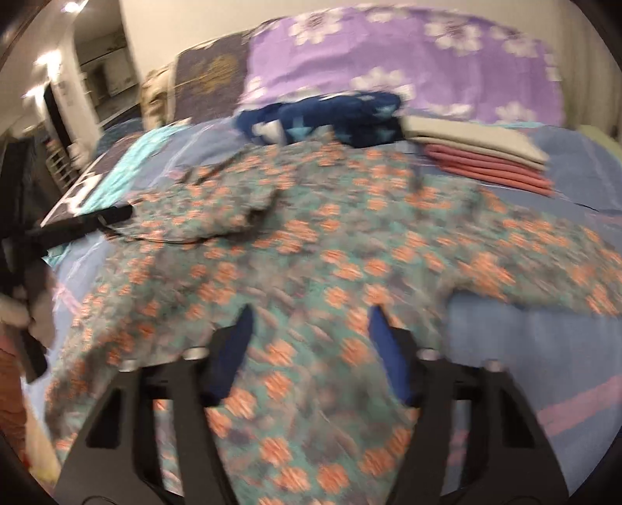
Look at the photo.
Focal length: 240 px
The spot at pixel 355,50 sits 68.8 centimeters from the camera.
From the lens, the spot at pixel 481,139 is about 23.3 centimeters away.
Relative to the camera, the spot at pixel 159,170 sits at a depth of 54.8 centimeters.
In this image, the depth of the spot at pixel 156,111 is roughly 98.0 centimeters.
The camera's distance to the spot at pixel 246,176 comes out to 34.0 centimeters.
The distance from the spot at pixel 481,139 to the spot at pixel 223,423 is 40.2 centimeters.
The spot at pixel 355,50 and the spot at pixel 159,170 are 82.5 centimeters apart.
